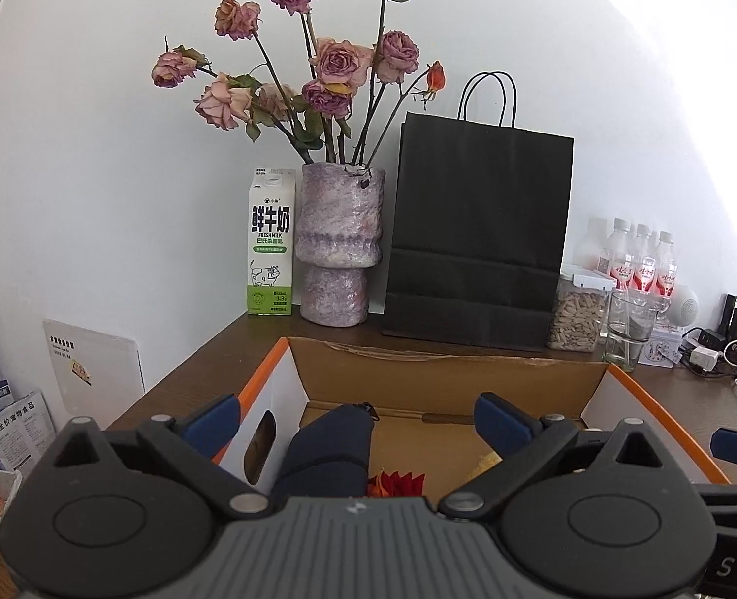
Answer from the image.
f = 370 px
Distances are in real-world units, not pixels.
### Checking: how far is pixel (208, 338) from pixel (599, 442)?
approx 746 millimeters

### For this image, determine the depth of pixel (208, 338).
711 millimeters or so.

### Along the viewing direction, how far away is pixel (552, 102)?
Depth: 518 millimeters.

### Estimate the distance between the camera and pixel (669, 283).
It's about 526 millimeters away.

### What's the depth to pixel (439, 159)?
484 millimeters from the camera.

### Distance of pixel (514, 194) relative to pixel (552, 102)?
It's about 233 millimeters.

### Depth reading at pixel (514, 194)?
Roughly 475 millimeters.

